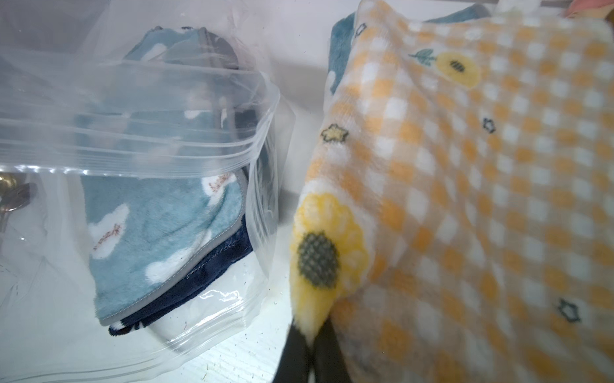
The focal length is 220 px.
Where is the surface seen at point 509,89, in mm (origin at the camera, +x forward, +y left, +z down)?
(159, -147, -69)

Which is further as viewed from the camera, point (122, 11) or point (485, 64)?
point (122, 11)

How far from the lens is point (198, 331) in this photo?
10.36 inches

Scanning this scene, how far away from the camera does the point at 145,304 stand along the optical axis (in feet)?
0.819

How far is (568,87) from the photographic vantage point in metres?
0.157

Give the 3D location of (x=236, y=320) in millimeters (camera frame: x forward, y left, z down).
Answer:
(259, 81, 138)

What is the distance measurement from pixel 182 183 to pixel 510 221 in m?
0.302

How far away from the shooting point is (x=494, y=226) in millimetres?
135

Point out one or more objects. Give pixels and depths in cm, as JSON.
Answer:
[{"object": "yellow checked sunflower blanket", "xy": [470, 182], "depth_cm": 13.7}]

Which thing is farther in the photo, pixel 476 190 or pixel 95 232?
pixel 95 232

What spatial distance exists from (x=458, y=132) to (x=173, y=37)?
1.303ft

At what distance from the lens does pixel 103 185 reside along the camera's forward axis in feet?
0.959

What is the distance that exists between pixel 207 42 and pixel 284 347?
1.306ft

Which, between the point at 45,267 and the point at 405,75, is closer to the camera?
the point at 405,75

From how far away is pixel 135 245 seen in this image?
25.3 cm

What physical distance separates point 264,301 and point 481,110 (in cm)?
26.4

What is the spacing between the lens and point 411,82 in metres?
0.137

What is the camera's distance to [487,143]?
0.148 m
